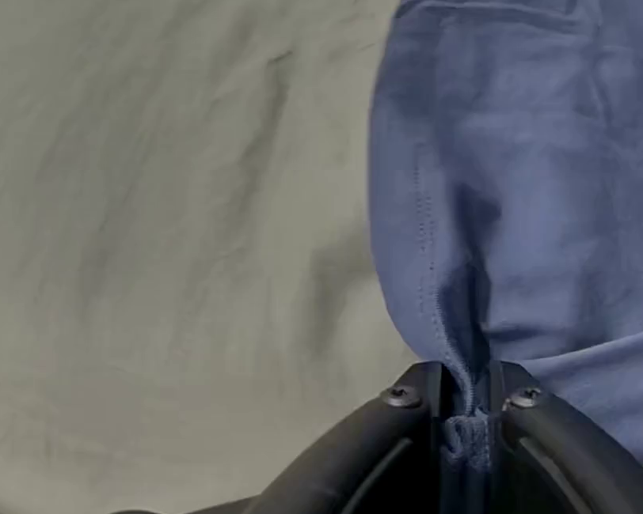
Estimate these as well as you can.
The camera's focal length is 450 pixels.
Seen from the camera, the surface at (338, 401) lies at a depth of 12.5cm.
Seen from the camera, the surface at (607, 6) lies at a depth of 15.1cm.
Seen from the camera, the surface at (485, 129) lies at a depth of 13.8cm.
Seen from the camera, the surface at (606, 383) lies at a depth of 10.4cm.
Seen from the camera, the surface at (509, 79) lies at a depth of 14.4cm.
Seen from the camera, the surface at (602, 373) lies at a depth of 10.5cm.
